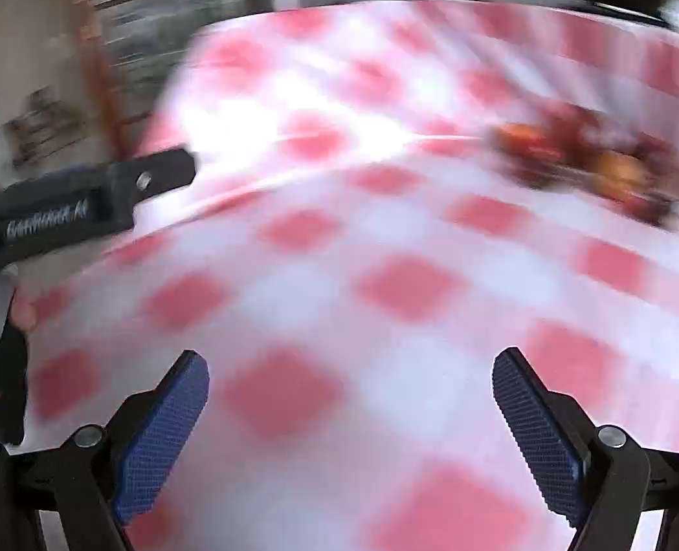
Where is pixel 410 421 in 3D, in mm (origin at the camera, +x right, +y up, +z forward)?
(36, -77, 197)

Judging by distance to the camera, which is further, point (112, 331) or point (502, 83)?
point (502, 83)

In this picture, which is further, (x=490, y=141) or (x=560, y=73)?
(x=490, y=141)

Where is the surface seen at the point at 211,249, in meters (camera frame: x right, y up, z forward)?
(-0.114, 0.022, 0.341)

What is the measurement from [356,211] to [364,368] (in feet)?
0.581

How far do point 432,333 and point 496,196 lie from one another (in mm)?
189

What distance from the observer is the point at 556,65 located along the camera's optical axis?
364mm

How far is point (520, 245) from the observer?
299 millimetres

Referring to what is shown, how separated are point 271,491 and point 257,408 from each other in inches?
2.05

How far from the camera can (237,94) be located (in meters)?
0.359

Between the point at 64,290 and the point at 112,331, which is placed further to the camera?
the point at 64,290

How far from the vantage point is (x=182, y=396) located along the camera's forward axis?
93 mm

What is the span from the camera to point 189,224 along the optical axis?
14.79 inches

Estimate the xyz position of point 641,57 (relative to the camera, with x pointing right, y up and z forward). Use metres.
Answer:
(0.317, 0.223, 0.280)

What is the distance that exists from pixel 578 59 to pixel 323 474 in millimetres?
464

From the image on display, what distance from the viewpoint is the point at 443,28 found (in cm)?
44.1

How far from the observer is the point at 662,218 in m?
0.273

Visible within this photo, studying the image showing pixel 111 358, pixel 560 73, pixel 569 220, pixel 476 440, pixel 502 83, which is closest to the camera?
pixel 476 440

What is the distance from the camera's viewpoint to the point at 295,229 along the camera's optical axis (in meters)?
0.350

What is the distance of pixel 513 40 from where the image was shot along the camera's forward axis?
1.260 ft

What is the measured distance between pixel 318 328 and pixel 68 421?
0.185 meters

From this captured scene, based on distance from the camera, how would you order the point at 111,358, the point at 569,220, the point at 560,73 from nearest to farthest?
the point at 111,358
the point at 569,220
the point at 560,73
